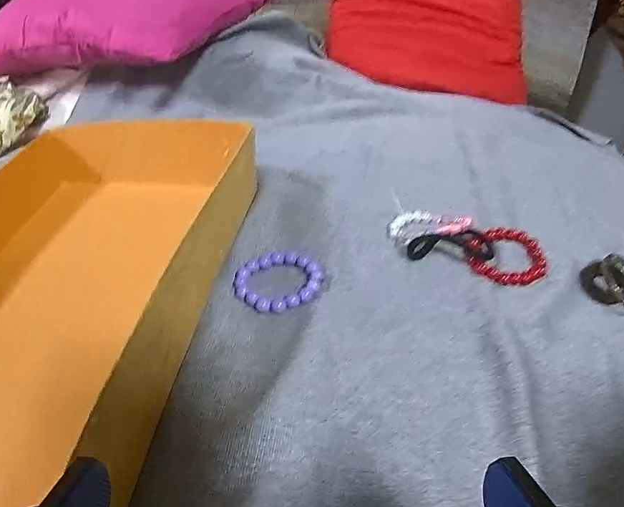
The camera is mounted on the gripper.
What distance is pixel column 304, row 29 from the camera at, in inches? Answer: 26.3 inches
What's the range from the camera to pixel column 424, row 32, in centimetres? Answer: 75.5 centimetres
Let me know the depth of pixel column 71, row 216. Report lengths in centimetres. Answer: 32.8 centimetres
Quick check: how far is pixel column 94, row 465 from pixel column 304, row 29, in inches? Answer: 28.4 inches
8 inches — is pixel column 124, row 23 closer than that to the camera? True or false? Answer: False
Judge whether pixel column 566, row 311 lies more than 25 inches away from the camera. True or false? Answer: False
